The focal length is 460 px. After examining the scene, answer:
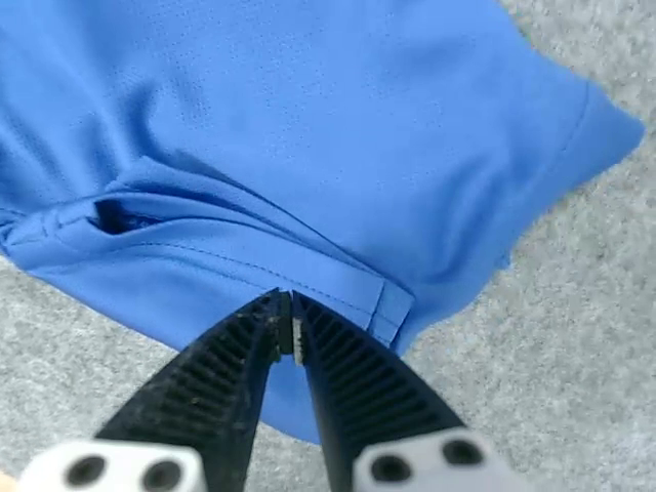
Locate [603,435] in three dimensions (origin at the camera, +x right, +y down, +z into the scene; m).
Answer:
(0.125, 0.087, 0.208)

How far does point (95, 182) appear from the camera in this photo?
0.158 m

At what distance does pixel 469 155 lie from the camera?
16.0cm

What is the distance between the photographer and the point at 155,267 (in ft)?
0.543

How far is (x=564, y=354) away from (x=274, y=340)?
13.4cm

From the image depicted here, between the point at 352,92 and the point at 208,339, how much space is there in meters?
0.095

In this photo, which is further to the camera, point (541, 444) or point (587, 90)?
point (541, 444)

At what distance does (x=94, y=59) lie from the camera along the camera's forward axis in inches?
5.74

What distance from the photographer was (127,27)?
5.66 inches

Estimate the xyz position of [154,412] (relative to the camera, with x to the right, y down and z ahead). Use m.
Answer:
(-0.031, 0.032, 0.088)

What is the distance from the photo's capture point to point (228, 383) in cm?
9.6

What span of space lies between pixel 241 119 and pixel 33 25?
0.069 meters

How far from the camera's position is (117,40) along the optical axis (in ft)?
0.474

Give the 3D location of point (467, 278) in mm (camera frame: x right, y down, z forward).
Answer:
(55, 14, 175)

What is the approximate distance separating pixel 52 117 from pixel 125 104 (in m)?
0.024

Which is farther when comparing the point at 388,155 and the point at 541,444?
the point at 541,444

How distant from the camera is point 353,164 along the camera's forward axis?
0.517 ft

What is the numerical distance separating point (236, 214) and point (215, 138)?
0.086 feet

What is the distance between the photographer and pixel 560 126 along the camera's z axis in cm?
15.5

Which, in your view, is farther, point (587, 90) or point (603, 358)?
point (603, 358)

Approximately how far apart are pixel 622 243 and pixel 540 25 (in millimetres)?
87
